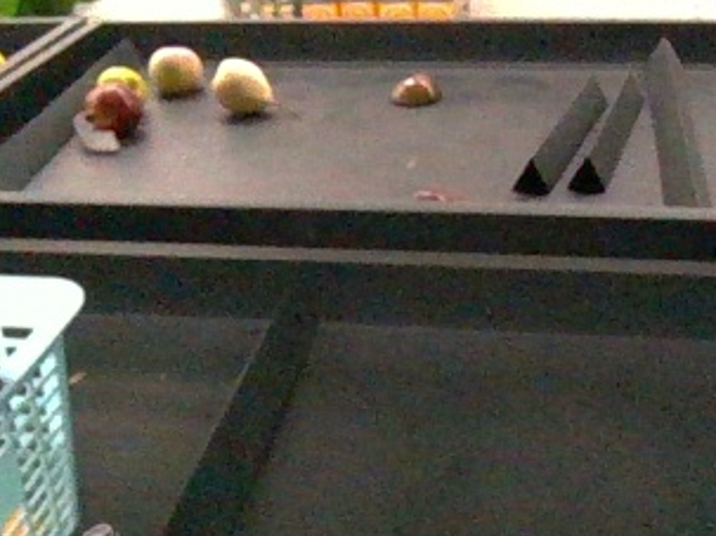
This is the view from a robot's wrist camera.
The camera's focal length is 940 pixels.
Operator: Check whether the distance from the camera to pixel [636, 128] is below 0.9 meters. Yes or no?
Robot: no
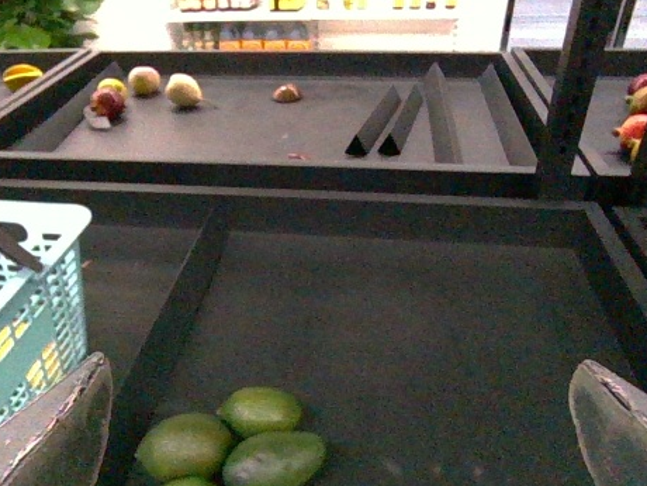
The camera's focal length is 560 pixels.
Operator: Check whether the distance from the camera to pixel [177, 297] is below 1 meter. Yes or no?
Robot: yes
